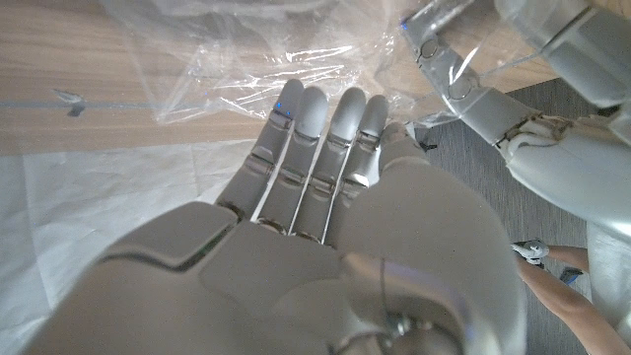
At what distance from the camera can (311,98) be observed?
11.9 centimetres

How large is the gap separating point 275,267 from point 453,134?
182.0cm

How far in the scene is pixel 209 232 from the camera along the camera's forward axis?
66mm

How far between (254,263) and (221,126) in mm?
356

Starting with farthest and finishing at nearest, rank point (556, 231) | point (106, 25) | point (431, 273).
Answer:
point (556, 231) > point (106, 25) > point (431, 273)

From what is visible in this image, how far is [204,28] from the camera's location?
0.415ft

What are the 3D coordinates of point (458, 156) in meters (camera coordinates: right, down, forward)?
(0.990, -0.190, 1.553)

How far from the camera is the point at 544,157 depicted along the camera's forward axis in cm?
11.6

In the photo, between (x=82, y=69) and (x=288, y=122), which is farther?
(x=82, y=69)

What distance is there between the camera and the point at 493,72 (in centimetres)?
29.7

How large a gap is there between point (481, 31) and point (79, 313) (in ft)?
0.882

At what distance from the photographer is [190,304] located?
51mm

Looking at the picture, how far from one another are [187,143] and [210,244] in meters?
0.476

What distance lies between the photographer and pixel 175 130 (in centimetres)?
34.8

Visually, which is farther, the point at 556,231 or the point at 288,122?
the point at 556,231

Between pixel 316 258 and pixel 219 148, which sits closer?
pixel 316 258

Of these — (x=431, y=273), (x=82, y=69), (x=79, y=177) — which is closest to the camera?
(x=431, y=273)

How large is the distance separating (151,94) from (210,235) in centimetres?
20.7

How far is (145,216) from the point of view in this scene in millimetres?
414

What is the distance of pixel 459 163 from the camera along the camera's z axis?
1.554 metres

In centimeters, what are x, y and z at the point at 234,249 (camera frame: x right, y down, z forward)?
(-2.5, 1.7, 6.3)

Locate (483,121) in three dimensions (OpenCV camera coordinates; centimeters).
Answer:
(9.8, -3.5, 13.1)

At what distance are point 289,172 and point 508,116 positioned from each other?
128 millimetres
